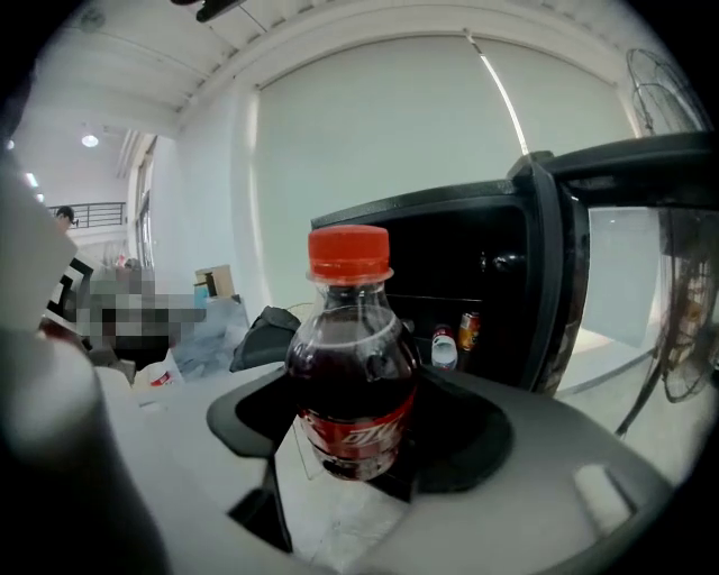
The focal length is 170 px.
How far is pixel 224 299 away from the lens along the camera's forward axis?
860 millimetres

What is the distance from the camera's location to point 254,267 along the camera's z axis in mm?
1097

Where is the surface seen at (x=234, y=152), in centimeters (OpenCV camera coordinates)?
(-83.3, -88.3, 84.5)

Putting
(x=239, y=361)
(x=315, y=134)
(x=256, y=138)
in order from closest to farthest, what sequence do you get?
(x=239, y=361)
(x=315, y=134)
(x=256, y=138)

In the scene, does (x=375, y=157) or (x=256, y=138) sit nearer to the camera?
(x=375, y=157)

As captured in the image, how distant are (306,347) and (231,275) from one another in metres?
1.23

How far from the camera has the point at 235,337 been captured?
89.9cm

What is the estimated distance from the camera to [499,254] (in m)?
0.20

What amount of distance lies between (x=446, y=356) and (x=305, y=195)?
1058mm

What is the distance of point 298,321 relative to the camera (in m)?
0.86

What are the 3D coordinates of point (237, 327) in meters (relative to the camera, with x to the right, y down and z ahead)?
(-0.747, 0.298, 0.929)

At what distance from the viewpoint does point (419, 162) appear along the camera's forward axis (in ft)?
2.37

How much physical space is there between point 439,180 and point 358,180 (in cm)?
41.8

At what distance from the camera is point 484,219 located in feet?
0.58

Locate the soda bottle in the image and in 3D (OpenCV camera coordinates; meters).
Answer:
[351,361], at (-0.002, 0.036, 0.070)

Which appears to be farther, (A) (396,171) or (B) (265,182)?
(B) (265,182)

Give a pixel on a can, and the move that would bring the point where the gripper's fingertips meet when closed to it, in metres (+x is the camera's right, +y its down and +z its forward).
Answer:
(469, 331), offset (0.321, 0.090, 0.302)

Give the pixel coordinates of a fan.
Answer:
(686,327)

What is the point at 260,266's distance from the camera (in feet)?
3.77

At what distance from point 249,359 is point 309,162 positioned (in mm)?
1088
